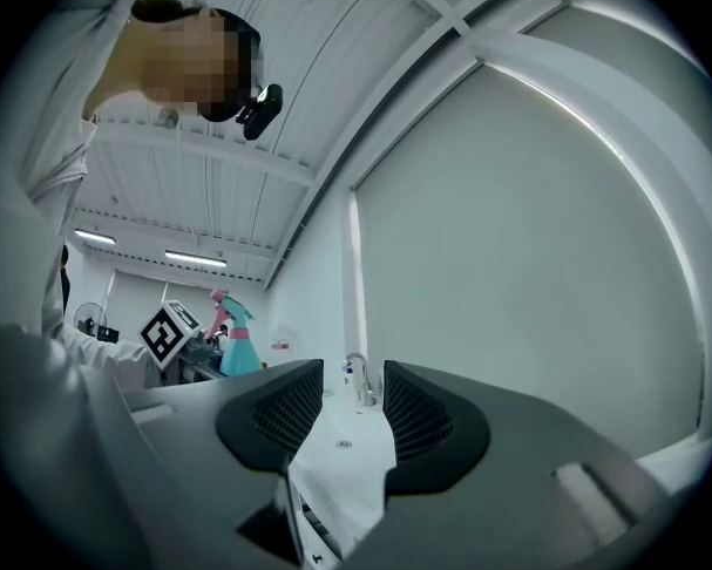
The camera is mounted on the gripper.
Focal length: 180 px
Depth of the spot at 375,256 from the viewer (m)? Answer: 1.21
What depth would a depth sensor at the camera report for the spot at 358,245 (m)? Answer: 1.39
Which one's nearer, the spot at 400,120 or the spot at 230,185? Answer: spot at 400,120
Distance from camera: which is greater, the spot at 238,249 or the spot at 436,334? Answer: spot at 238,249
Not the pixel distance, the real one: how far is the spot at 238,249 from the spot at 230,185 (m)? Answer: 1.35
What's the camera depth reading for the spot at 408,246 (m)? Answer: 0.97
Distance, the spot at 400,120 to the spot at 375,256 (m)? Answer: 1.07
